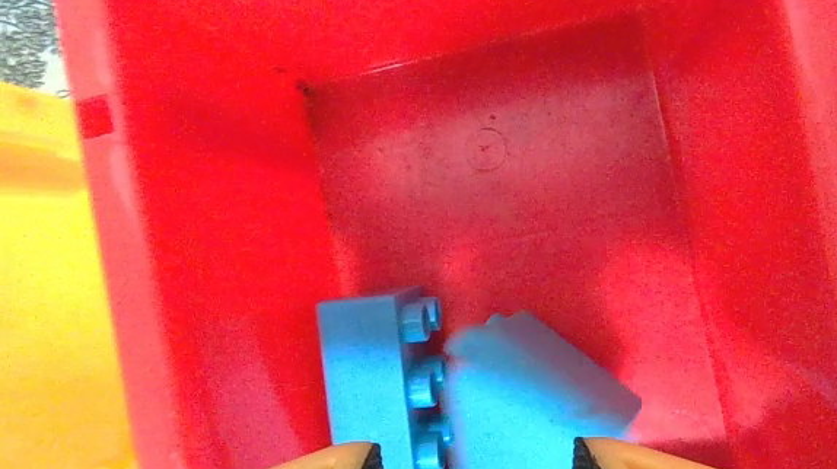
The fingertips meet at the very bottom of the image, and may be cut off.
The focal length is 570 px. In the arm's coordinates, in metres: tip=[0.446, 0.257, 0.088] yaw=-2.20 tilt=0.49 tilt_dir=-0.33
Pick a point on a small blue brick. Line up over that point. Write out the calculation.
Small blue brick: pixel (384, 382)
Where the gripper would land: (502, 407)
Offset right in the picture ≈ -0.027 m
Offset up in the picture ≈ 0.007 m
Picture right, in the arm's axes = (cos(yaw), sin(yaw)) = (cos(-2.20), sin(-2.20)) = (-0.589, -0.808)
Picture up, in the arm's axes = (-sin(yaw), cos(yaw)) = (0.808, -0.589)
Move = offset right · picture right + offset up · picture up = -0.027 · (-0.589, -0.808) + 0.007 · (0.808, -0.589) = (0.022, 0.018) m
Goal = tip + move = (0.446, 0.257) + (0.022, 0.018) = (0.468, 0.275) m
Distance to move = √(0.022² + 0.018²) = 0.028 m
Lined up before moving (within 0.02 m)? 0.028 ≥ 0.02, so no
